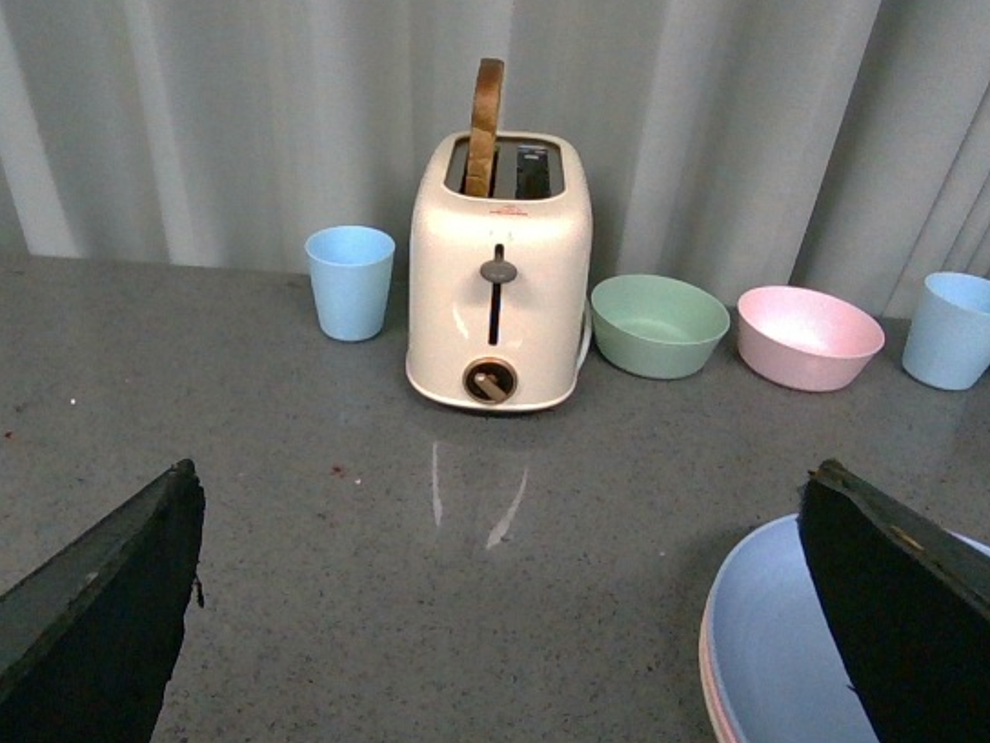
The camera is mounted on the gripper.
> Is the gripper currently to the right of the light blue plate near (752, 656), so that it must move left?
no
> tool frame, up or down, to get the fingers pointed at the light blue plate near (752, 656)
To aim directly at the light blue plate near (752, 656), the end effector must shift, in its own frame, down.
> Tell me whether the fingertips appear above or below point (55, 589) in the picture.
In the picture, the fingertips are above point (55, 589).
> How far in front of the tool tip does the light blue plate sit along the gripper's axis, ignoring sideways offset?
Along the tool axis, the light blue plate sits beyond the tool tip by 16.8 centimeters.
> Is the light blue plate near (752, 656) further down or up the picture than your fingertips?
The light blue plate near (752, 656) is further down in the picture.
